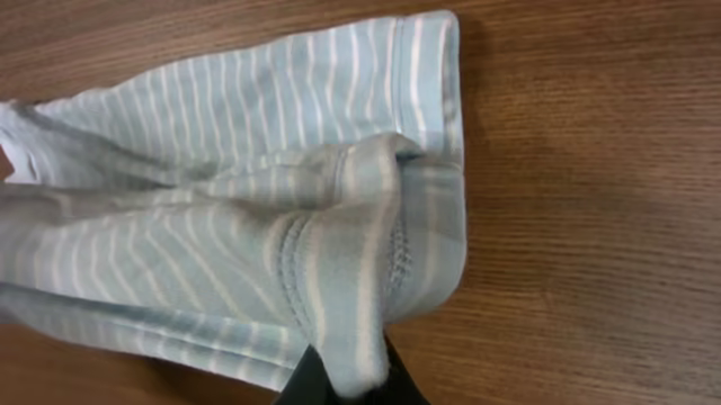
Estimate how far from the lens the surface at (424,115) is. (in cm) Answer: About 14.6 centimetres.
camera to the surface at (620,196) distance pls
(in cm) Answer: The depth is 13.9 centimetres.
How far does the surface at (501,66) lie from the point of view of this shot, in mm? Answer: Somewhere near 144 millimetres.
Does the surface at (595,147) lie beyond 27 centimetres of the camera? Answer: No.
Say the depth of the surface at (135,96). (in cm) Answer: It's roughly 19.7 centimetres from the lens.
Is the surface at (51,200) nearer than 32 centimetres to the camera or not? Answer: Yes.
